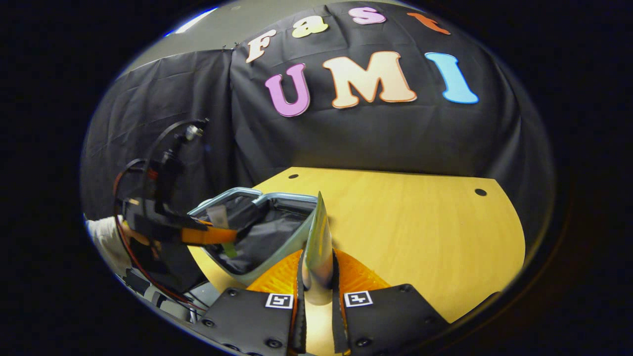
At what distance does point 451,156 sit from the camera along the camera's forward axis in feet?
1.58

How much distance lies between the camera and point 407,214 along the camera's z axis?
396 mm

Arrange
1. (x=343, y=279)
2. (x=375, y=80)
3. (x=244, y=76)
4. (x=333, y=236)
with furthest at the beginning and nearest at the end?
(x=244, y=76) > (x=375, y=80) > (x=333, y=236) > (x=343, y=279)

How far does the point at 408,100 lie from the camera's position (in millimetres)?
481

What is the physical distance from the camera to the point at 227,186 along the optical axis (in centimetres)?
100.9

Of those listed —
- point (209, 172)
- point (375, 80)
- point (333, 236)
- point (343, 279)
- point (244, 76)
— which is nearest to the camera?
point (343, 279)

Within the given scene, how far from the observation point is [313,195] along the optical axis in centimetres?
63.5

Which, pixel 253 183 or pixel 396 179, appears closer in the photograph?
pixel 396 179

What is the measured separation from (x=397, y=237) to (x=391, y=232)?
0.02m

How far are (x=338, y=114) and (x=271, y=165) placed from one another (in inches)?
21.99

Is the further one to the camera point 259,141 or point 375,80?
point 259,141

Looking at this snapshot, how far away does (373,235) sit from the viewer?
14.33 inches

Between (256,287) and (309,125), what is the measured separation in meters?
0.76

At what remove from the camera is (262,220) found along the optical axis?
48.6 cm

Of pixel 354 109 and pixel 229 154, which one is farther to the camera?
pixel 229 154

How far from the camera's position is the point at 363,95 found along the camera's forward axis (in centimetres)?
55.7

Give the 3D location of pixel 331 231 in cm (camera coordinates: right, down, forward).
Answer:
(4.3, 15.6, 42.3)

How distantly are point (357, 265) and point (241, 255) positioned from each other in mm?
369

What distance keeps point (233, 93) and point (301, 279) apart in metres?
1.23

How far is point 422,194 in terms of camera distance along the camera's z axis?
0.46 metres

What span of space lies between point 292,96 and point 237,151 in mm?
601

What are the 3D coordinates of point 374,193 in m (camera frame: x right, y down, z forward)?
(0.207, 0.045, 0.539)

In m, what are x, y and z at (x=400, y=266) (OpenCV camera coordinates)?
(0.178, 0.202, 0.255)
